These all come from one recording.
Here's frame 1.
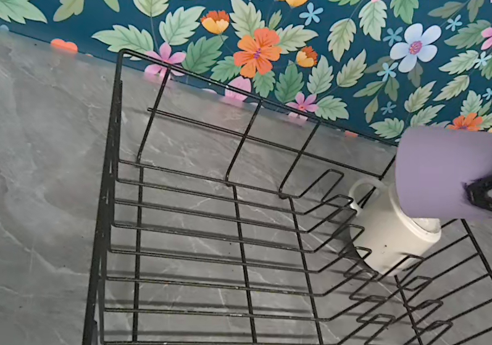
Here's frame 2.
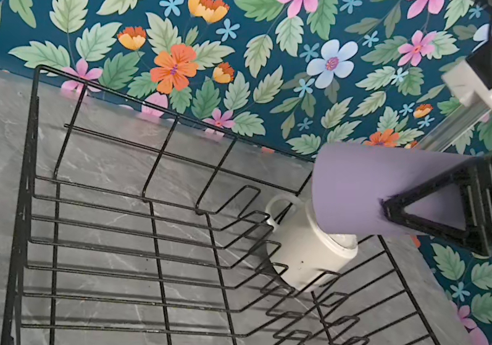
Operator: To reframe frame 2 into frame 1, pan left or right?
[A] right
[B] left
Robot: [B]
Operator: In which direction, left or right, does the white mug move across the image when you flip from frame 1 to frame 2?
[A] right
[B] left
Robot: [B]
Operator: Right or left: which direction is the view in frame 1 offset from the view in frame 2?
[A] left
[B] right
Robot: [A]
